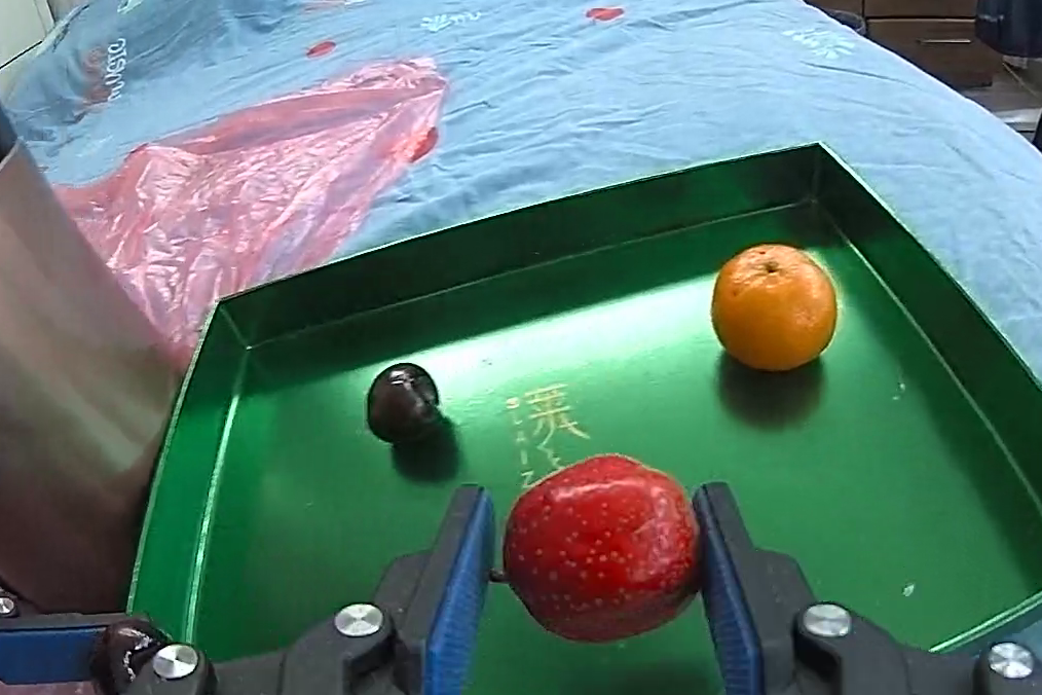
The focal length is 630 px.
**If this photo were rotated 90 degrees counterclockwise, would the dark plum be below or above the red speckled fruit seen at [600, 547]?**
below

**If the image were spun half a turn in its own plane, would the orange mandarin seen at [775, 307] lie to the left or right of the dark plum?**
left

**If this scene were split into depth-ordered layers for compositing, would the layer for the dark plum sit above the layer for the red speckled fruit seen at [600, 547]?**
no

**After a 180-degree roll of the camera about its lens axis, is the red speckled fruit seen at [600, 547] pictured to the right or left of the orange mandarin seen at [775, 307]?**
right

**After mirroring the image top-to-bottom, which would appear higher, the dark plum or the red speckled fruit seen at [600, 547]?**
the red speckled fruit

**If a function returns true when its first argument is nearer the camera, does `check(the dark plum, the red speckled fruit seen at [600, 547])` return true?**
no

